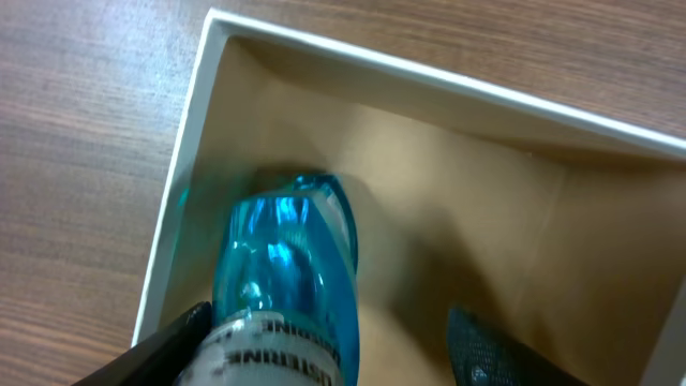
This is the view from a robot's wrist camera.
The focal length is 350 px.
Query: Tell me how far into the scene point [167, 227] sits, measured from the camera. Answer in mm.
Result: Roughly 118 mm from the viewpoint.
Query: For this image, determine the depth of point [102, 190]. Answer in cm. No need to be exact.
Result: Close to 22 cm.
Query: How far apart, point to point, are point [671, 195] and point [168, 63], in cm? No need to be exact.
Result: Straight line: 26 cm.
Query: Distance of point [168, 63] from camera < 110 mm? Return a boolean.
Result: False
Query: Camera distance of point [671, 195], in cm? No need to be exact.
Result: That's 13 cm.
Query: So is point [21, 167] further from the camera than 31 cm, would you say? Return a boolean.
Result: False
